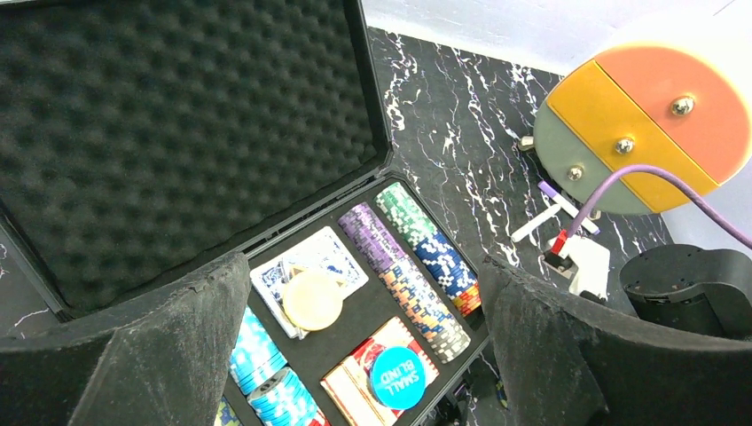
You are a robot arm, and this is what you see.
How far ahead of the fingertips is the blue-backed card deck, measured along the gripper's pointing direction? 12 cm.
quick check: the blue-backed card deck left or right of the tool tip Left.
